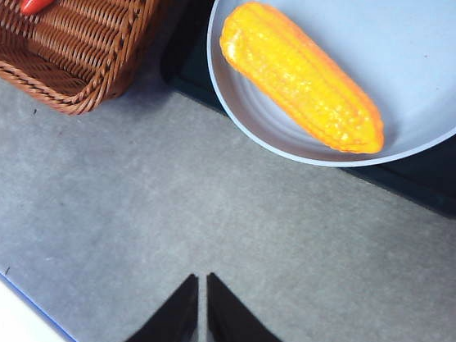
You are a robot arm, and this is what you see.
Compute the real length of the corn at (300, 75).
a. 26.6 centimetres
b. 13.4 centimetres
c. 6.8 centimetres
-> b. 13.4 centimetres
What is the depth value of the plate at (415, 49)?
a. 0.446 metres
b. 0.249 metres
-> b. 0.249 metres
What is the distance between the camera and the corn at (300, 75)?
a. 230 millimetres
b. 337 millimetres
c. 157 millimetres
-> a. 230 millimetres
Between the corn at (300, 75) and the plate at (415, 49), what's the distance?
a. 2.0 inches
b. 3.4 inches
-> b. 3.4 inches
